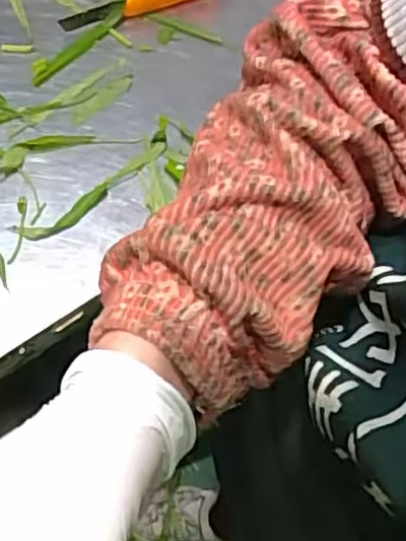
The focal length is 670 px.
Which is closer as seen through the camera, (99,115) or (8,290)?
(8,290)

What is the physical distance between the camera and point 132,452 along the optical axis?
222mm

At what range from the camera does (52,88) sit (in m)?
0.581

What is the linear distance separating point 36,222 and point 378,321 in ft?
0.954

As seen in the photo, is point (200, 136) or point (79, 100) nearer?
point (200, 136)

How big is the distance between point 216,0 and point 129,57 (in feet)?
0.434

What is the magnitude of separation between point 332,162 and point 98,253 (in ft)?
0.853

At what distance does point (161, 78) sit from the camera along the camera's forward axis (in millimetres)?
606

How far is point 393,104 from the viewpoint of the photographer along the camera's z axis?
0.298m

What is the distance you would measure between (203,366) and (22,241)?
29.3 cm

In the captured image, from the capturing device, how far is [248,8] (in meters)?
0.699

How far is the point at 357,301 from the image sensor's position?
32.9 cm

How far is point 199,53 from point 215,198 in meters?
0.401

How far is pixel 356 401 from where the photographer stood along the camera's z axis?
0.284m

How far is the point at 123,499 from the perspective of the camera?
215 mm

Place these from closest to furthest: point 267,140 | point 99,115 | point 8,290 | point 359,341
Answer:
1. point 267,140
2. point 359,341
3. point 8,290
4. point 99,115

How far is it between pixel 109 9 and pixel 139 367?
0.485 metres

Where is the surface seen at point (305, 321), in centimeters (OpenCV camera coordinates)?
(3.8, 1.9, 26.9)

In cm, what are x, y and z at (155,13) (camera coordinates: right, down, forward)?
(-4.6, -25.4, 64.3)

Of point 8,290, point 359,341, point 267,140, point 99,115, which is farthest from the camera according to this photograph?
point 99,115

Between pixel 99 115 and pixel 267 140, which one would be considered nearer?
pixel 267 140

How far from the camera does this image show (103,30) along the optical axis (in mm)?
619

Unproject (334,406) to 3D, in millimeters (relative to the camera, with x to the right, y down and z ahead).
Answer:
(52, 54, 286)
